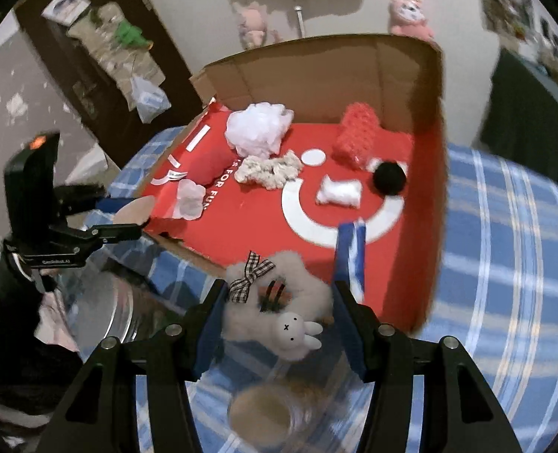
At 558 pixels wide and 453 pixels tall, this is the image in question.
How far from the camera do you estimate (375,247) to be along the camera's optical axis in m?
0.199

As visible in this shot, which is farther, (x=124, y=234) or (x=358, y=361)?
(x=124, y=234)

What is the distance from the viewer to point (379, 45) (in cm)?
17.9

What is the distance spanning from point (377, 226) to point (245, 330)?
16.3cm

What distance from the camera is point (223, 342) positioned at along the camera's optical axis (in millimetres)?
197

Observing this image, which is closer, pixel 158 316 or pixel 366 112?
pixel 158 316

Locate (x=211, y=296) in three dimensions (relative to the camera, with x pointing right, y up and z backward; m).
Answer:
(-0.030, -0.032, -0.098)

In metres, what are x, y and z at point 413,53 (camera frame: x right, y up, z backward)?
(0.147, 0.188, -0.166)

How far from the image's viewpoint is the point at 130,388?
0.170 feet

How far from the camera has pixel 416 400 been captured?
11.6 centimetres

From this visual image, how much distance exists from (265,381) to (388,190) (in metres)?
0.212

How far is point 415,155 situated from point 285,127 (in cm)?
17.4

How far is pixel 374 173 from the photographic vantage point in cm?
21.2

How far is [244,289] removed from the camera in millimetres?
111

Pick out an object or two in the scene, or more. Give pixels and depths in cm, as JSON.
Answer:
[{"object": "fluffy bunny scrunchie", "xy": [276, 305], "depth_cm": 11.0}, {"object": "red-lined cardboard box", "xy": [265, 212], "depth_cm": 26.0}]

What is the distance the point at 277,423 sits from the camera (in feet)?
0.282

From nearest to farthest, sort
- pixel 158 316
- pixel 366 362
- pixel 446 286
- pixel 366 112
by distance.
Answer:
pixel 366 362 → pixel 158 316 → pixel 446 286 → pixel 366 112

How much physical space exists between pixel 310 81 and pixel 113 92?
1.296m
